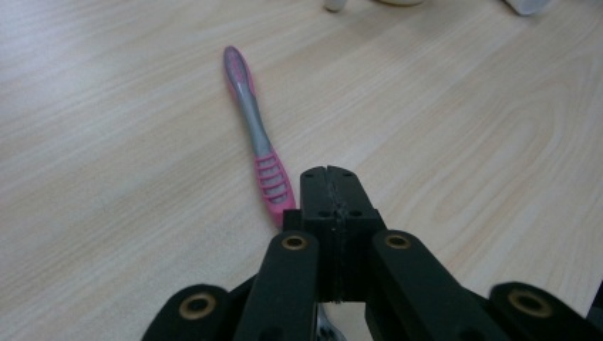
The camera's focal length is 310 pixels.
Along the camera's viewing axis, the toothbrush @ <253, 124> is 14.9 cm out.
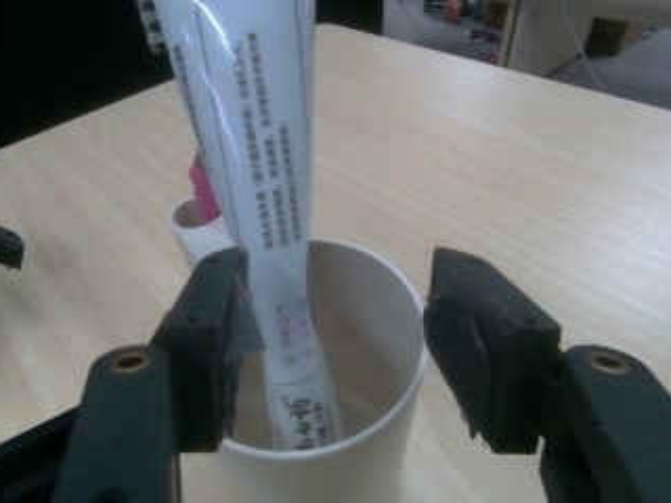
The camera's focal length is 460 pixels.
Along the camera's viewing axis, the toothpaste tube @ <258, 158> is 11.4 cm out.
